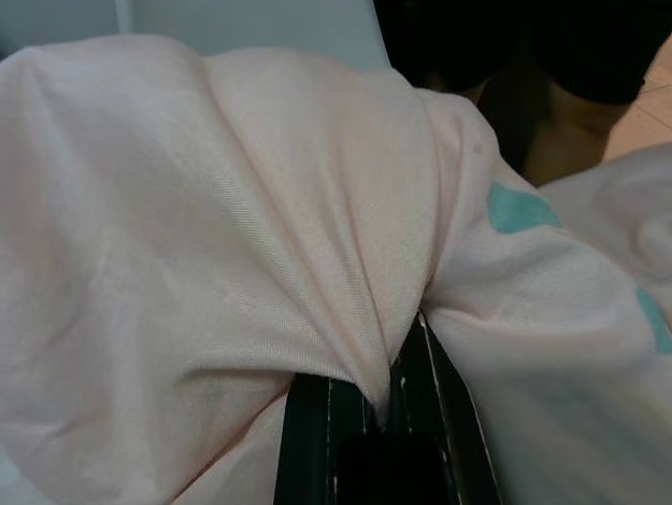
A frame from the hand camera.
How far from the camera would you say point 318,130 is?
Estimated at 91mm.
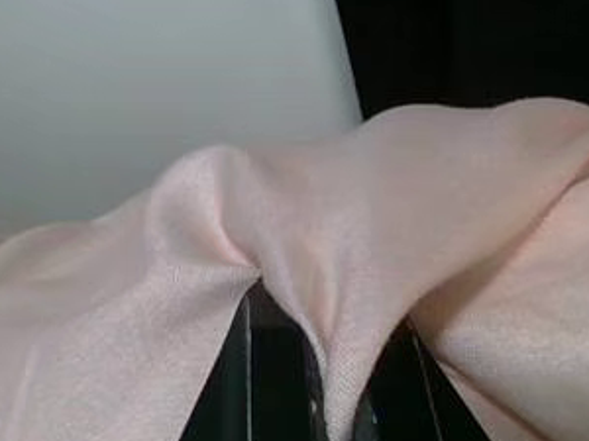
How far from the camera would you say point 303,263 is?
Estimated at 97mm.
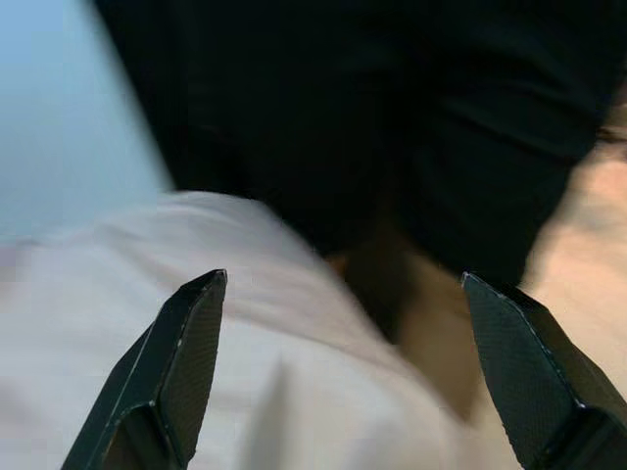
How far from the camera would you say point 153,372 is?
Estimated at 69mm.
